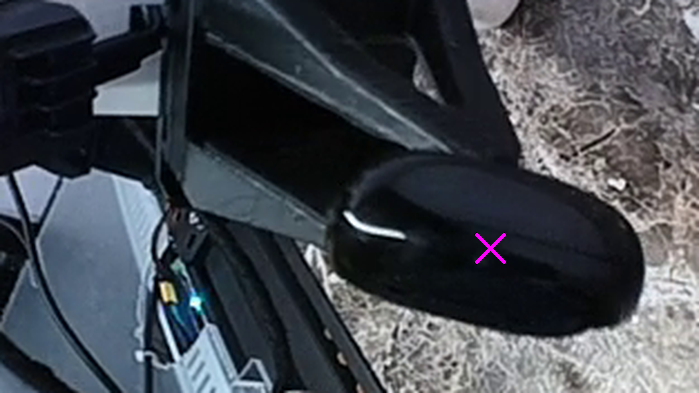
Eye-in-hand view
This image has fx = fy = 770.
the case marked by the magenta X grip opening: 0.9 inches
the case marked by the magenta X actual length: 1.9 inches
